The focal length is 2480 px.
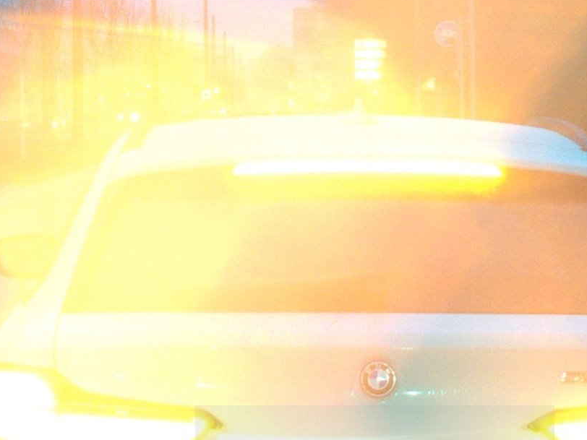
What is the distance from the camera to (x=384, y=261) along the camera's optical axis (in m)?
4.89

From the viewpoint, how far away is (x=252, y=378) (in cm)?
485

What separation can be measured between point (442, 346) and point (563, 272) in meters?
0.28

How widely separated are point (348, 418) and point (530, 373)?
368mm

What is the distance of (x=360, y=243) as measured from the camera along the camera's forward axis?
4.91 metres

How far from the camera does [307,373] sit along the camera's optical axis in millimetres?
4883

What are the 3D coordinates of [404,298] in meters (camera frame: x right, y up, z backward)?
(0.22, -0.15, -4.89)

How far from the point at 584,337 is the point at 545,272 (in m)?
0.15

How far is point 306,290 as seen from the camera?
4893 millimetres

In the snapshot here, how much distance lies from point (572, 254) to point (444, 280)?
257 millimetres

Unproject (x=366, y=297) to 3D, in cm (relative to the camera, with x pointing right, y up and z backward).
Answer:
(15, -15, -490)

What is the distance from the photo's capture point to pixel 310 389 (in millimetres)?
4843

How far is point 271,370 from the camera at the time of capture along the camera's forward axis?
4869 millimetres

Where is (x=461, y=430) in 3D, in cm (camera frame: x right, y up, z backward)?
(33, -41, -488)

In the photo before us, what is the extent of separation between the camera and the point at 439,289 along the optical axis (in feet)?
16.0

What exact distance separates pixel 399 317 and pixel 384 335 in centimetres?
5

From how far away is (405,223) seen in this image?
16.0ft

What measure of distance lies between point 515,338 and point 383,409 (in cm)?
29
